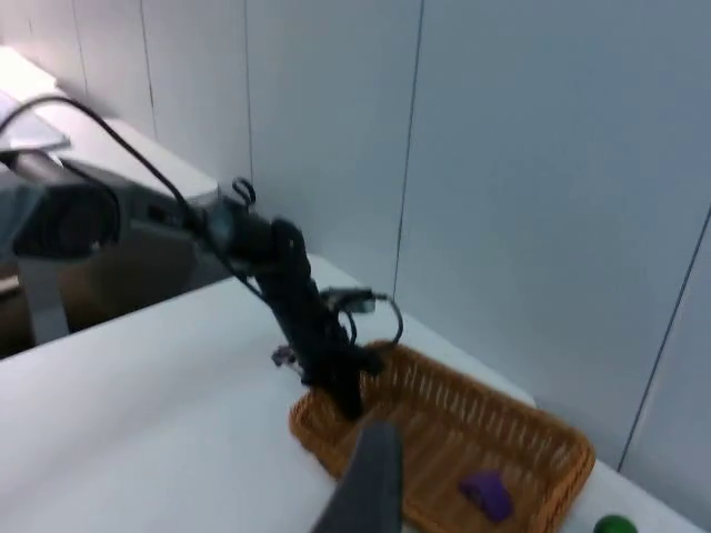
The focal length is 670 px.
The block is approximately 4 centimeters in width.
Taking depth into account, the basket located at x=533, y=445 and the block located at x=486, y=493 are 9 centimeters apart.
